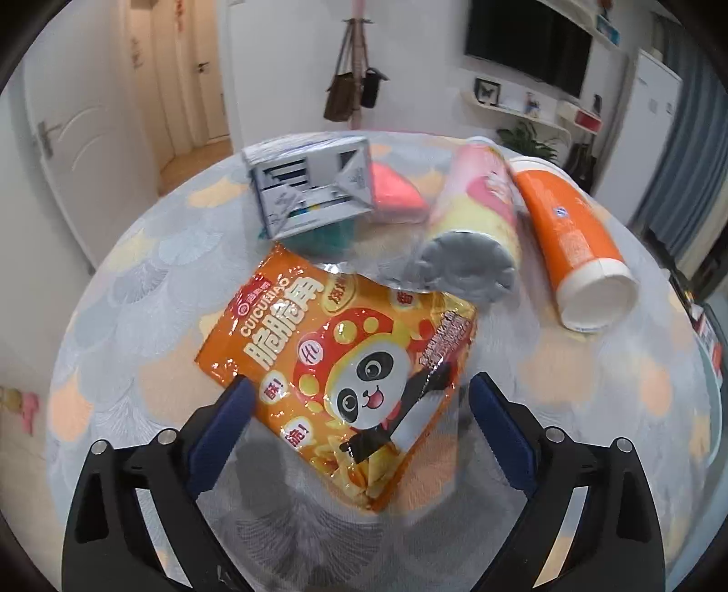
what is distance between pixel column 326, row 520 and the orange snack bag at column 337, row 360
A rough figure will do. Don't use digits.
Seven centimetres

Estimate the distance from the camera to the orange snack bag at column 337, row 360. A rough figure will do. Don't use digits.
Eleven centimetres

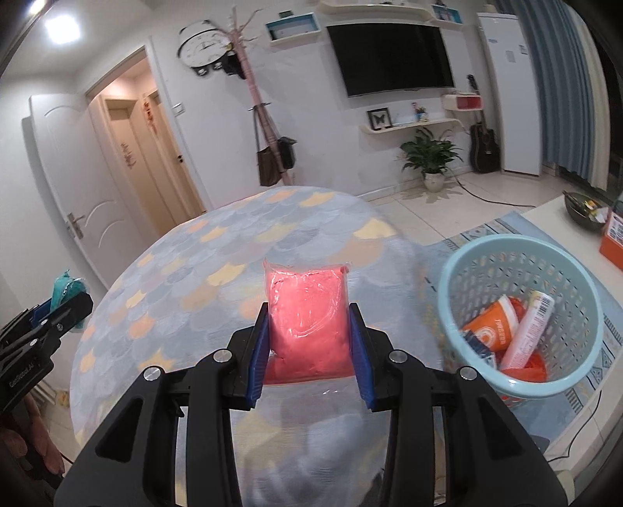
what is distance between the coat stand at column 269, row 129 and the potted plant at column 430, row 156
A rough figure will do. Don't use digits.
One hundred twenty-nine centimetres

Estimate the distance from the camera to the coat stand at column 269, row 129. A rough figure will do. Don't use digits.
One hundred forty-three centimetres

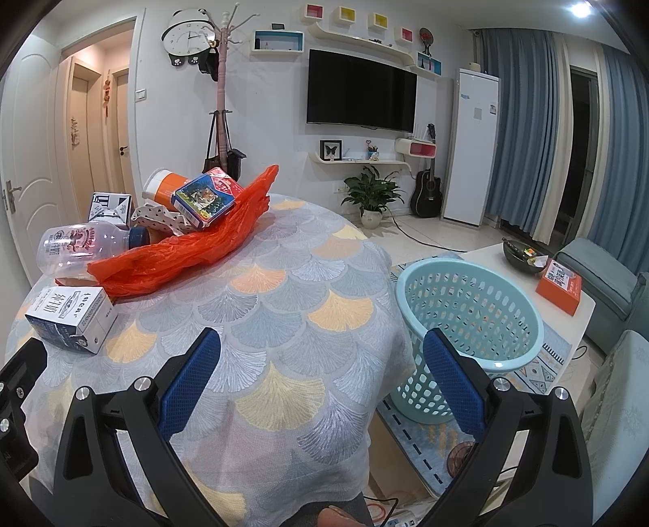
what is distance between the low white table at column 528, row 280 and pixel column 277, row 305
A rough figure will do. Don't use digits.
One hundred fourteen centimetres

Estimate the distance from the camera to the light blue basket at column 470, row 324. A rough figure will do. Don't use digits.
Forty-six centimetres

